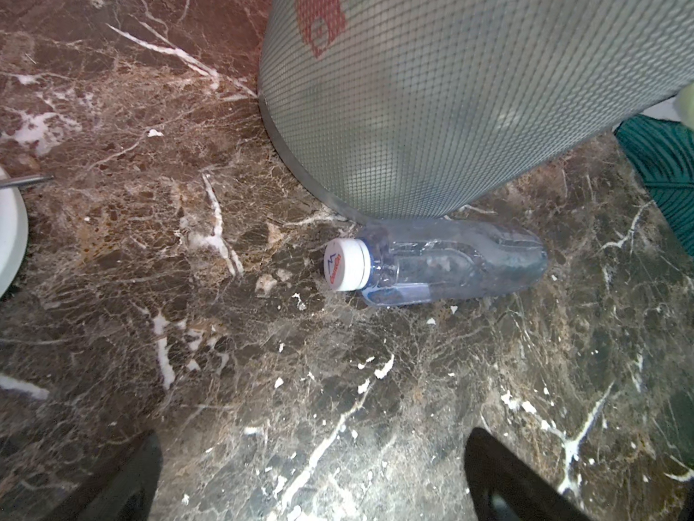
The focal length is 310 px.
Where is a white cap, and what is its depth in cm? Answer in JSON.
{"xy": [348, 260], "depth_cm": 18.8}
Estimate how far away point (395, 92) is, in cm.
15.1
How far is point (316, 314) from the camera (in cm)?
21.6
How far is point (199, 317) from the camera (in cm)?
18.8
